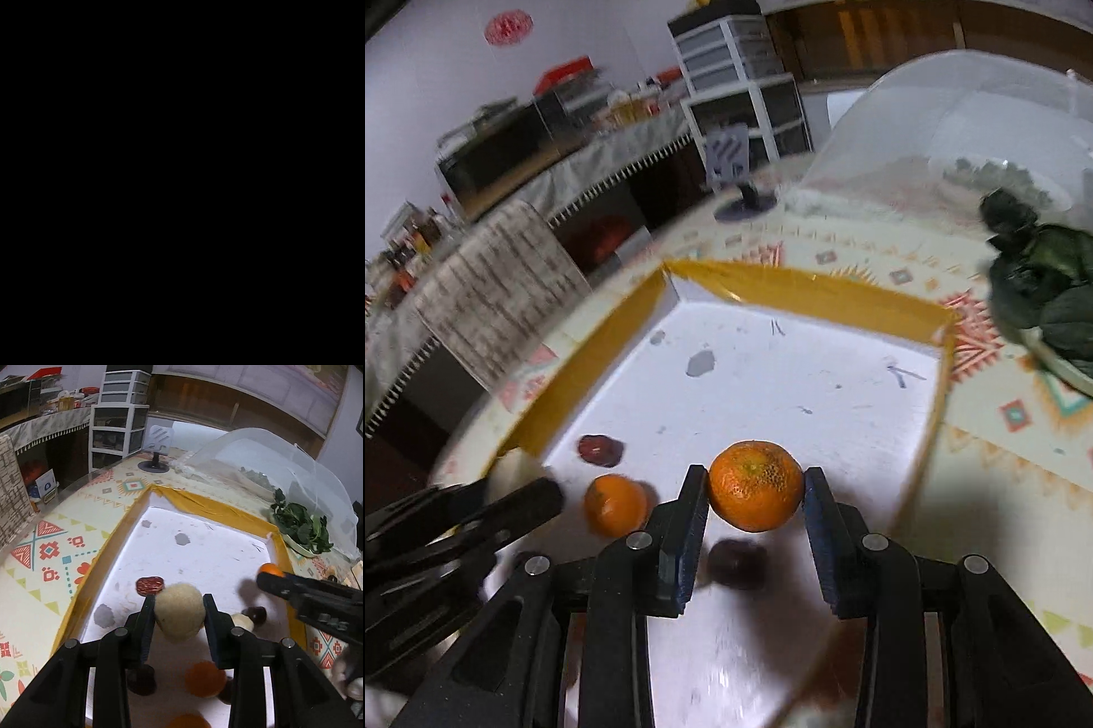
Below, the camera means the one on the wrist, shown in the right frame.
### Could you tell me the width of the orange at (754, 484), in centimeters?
3.2

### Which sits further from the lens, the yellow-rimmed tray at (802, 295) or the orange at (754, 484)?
yellow-rimmed tray

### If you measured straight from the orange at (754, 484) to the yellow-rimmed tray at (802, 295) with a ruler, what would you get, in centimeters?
15.4

